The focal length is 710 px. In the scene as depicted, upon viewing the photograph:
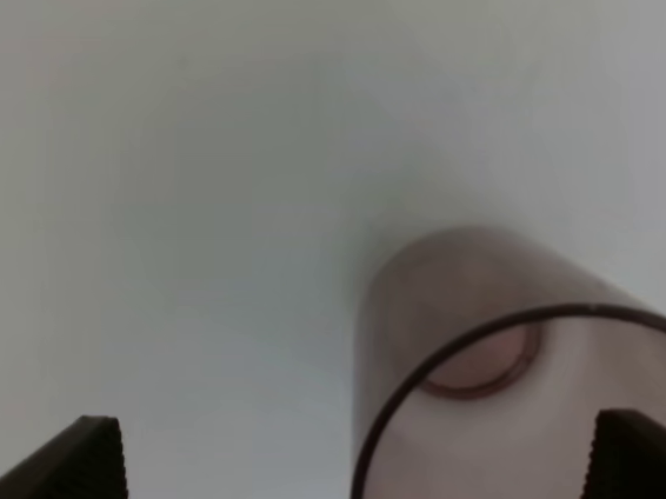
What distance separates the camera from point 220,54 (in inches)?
7.46

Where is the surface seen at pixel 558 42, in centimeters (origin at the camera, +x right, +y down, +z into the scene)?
(5.7, -5.3, 18.5)

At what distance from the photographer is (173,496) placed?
0.21 m

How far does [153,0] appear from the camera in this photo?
0.19m

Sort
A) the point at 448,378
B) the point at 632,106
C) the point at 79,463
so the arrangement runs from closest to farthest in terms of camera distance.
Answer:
the point at 79,463
the point at 632,106
the point at 448,378

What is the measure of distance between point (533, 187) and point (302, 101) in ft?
0.22

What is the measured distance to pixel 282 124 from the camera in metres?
0.19

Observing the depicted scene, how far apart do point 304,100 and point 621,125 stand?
0.08m

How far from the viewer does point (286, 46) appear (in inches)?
7.42

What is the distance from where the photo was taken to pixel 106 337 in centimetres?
20.5

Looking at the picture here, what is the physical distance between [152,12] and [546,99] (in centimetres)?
10.5

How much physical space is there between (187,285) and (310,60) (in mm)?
70

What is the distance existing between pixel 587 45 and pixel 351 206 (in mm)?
73

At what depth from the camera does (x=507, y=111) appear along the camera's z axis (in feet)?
0.62

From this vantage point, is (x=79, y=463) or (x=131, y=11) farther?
(x=131, y=11)

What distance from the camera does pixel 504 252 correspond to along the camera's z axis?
0.19 meters

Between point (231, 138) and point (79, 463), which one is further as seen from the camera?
point (231, 138)

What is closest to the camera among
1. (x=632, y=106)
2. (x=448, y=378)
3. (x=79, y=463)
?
(x=79, y=463)

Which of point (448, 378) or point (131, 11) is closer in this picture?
point (131, 11)

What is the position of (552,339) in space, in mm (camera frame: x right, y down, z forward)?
(63, 26, 206)

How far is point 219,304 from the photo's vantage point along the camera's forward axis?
202 millimetres

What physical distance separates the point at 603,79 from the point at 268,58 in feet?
0.28

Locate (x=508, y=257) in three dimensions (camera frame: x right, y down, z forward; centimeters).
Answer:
(4.7, 0.2, 19.2)
